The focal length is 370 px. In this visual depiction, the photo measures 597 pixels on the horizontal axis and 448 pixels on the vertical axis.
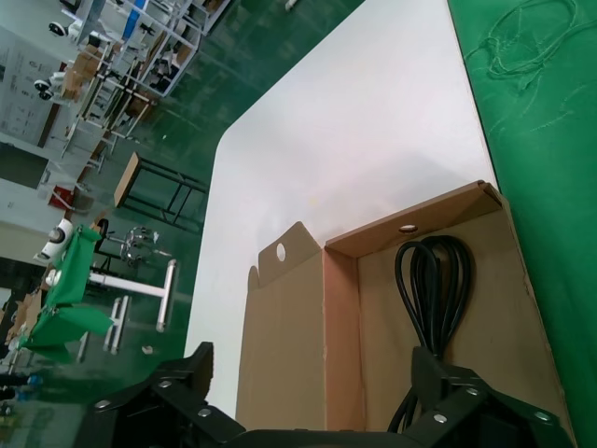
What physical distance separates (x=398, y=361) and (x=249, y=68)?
9.622ft

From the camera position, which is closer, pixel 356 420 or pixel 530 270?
pixel 530 270

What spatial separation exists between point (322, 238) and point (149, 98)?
4.79 m

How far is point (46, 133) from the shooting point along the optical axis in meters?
4.97

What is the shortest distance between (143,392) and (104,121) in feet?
16.98

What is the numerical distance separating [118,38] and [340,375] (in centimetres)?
452.5

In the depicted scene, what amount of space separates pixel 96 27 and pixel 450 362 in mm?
4680

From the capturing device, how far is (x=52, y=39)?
4.30 m

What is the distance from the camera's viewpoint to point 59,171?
517.8 centimetres

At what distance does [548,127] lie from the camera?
32.6 centimetres

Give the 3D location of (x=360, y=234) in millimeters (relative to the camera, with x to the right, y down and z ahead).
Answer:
(66, 13, 377)

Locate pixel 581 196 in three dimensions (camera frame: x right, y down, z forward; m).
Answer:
(0.229, -0.020, 0.290)

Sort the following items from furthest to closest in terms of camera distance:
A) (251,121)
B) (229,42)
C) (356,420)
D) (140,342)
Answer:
1. (229,42)
2. (140,342)
3. (251,121)
4. (356,420)

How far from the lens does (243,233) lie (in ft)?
2.14

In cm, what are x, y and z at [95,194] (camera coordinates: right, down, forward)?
(-277.2, -37.4, 502.8)

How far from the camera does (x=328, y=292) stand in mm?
389

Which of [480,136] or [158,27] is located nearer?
[480,136]

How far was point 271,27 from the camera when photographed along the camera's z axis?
2.83 meters

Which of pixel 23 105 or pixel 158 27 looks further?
pixel 23 105

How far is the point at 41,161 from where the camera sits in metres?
5.09

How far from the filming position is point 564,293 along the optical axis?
0.28m

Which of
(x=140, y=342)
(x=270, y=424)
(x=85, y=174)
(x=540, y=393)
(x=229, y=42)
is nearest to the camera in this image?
(x=540, y=393)

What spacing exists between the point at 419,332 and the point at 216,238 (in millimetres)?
487
